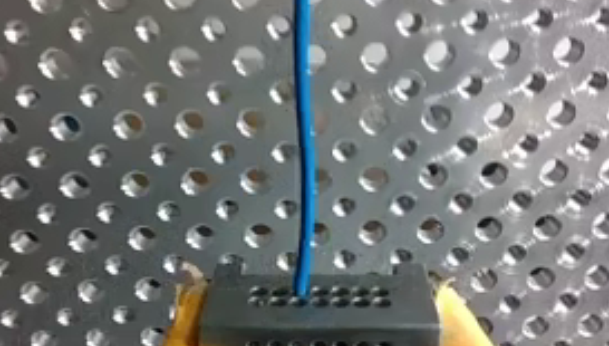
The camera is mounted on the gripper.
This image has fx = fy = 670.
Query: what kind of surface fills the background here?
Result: It's a shiny silver metal sheet perforated with lots of round holes.
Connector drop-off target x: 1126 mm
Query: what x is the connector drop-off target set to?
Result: The connector drop-off target x is 1126 mm.
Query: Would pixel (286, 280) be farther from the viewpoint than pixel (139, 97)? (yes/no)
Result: no
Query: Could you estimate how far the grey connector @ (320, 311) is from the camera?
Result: 12.5 cm
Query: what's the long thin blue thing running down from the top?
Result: It looks like a blue insulated wire.
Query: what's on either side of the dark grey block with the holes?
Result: There's a yellow-orange piece next to it on both the left and the right.
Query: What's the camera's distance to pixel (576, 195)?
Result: 23.4 cm
